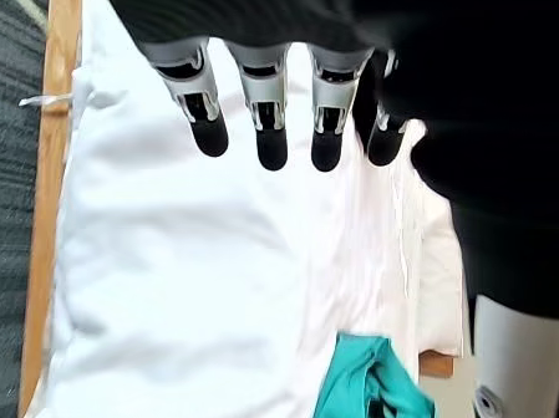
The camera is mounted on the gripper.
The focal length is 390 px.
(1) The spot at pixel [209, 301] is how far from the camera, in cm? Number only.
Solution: 33.4
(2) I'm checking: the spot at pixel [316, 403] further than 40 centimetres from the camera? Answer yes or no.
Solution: No.
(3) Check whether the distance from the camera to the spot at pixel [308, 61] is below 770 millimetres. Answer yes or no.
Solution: Yes.
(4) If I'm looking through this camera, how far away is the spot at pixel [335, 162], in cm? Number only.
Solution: 17.8
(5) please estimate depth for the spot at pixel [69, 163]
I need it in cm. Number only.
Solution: 40.2
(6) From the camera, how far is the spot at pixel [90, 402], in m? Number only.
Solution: 0.338
